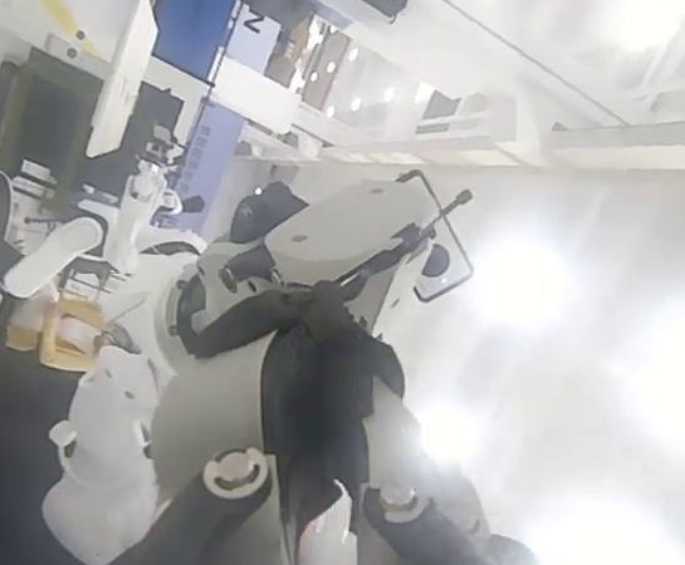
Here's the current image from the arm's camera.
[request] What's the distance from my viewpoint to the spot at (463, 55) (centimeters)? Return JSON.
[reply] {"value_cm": 618.3}
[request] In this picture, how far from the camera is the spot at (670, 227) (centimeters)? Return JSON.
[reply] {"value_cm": 540.0}
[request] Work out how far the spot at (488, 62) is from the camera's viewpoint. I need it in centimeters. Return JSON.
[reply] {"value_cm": 625.4}
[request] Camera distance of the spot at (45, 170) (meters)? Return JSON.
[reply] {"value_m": 2.832}
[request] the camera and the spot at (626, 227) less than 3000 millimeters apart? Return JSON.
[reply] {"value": false}
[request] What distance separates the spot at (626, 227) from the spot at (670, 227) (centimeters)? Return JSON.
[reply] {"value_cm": 44.0}
